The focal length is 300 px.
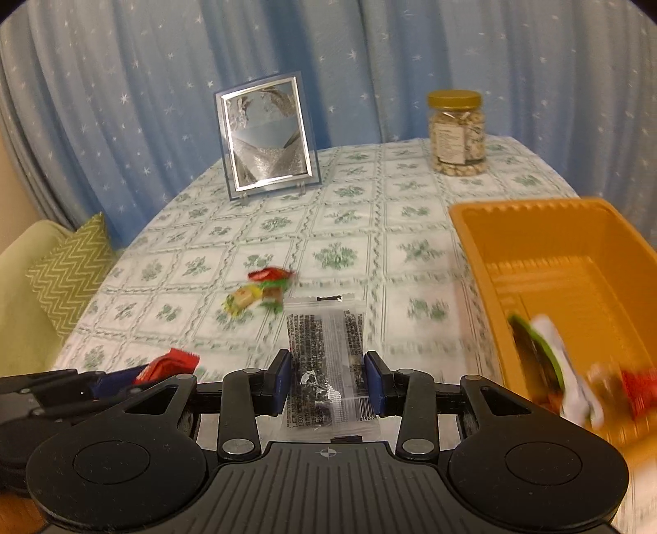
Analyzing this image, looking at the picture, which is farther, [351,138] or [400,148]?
[351,138]

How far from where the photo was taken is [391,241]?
0.359 metres

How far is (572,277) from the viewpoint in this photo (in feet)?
0.828

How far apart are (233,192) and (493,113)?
2.038ft

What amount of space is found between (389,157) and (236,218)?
325 mm

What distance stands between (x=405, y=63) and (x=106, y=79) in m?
0.867

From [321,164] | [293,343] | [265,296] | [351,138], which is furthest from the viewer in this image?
[351,138]

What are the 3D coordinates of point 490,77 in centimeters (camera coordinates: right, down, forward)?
(37.9, -47.9, 51.9)

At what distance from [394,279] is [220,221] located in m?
0.330

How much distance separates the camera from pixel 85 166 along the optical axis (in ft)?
2.715

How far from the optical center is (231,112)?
1.568 ft

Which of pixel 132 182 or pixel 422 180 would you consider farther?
pixel 132 182

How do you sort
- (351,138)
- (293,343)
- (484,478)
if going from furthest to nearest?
(351,138), (293,343), (484,478)

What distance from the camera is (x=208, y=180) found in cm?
67.9

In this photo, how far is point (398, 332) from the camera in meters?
0.263

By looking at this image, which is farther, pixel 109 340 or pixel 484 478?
pixel 109 340

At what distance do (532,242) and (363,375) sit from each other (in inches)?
10.32

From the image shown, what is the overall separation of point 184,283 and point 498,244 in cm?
38.8

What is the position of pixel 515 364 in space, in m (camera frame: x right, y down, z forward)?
(0.107, 0.046, 0.147)

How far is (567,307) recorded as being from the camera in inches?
9.07

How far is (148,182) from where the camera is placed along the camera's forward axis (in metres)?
0.855

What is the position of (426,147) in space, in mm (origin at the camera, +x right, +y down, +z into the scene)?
(211, -292, 590)

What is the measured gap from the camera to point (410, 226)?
372 mm
